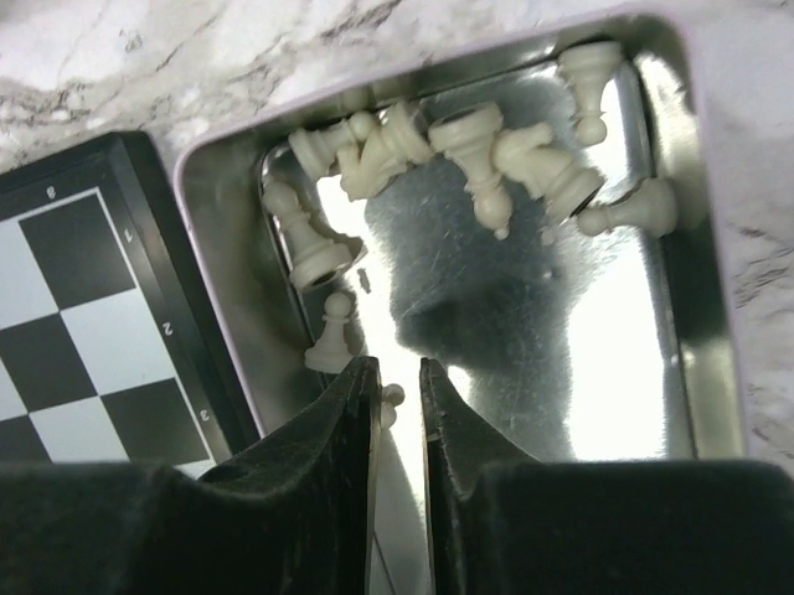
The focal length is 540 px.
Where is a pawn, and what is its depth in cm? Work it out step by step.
Pixel: (328, 356)
Opposite edges: (322, 371), (350, 299)
Span in pixels = √((350 - 322)² + (371 - 299)²) = 77 px
True span ≈ 2.4 cm
Depth = focal length · true span / span in pixels = 540 · 2.4 / 77 = 16.8 cm
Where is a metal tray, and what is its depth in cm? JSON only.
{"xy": [570, 322], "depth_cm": 16.7}
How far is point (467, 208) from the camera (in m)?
0.163
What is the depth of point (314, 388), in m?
0.179
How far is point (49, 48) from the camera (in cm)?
17.2
